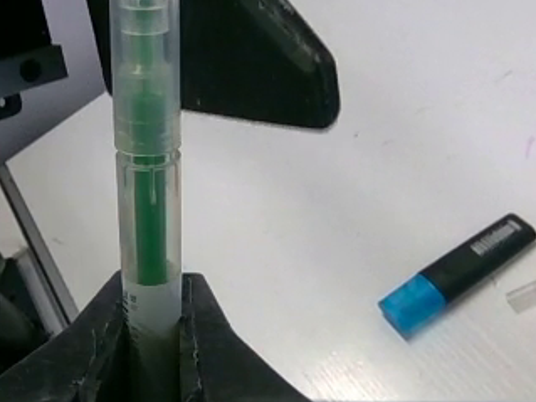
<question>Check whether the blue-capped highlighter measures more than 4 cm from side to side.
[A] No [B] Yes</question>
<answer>A</answer>
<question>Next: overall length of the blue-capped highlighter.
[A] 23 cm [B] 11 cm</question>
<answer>B</answer>
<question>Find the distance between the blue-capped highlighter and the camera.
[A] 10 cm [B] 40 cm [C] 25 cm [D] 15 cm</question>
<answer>B</answer>
